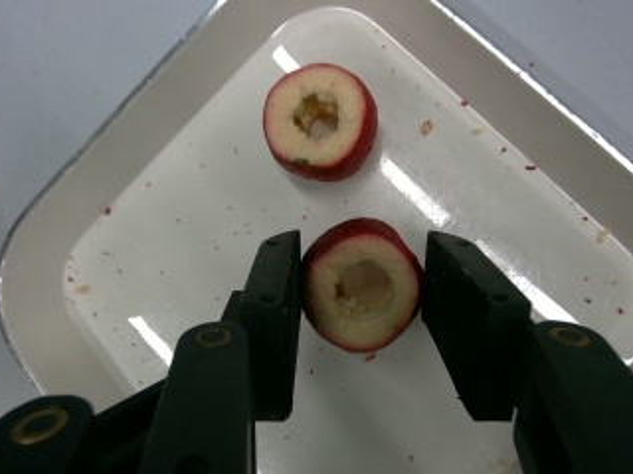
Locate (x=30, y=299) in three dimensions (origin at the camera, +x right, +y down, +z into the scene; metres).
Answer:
(-0.088, 0.019, 0.134)

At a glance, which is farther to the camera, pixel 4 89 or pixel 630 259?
pixel 4 89

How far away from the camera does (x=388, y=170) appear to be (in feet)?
0.392

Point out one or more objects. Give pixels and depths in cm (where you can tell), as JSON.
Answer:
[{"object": "cored red fruit ring", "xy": [362, 287]}, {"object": "tray", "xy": [519, 198], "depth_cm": 11.1}]

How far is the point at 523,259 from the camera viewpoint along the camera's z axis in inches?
4.32

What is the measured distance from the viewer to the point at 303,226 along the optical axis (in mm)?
124

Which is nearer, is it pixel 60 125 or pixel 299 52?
pixel 299 52

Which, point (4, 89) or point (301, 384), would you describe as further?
point (4, 89)

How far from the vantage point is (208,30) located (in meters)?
0.121

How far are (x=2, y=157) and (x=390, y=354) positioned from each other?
0.151 metres

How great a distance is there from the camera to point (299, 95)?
108 millimetres

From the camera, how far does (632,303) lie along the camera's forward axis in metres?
0.103

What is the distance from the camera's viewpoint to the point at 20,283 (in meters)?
0.132

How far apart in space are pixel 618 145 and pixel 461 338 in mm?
74

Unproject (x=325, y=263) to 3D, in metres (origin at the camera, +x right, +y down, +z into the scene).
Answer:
(0.002, 0.005, 0.084)

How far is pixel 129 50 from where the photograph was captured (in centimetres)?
14.6

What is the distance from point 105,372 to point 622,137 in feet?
0.535

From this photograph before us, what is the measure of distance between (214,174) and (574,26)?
109 mm
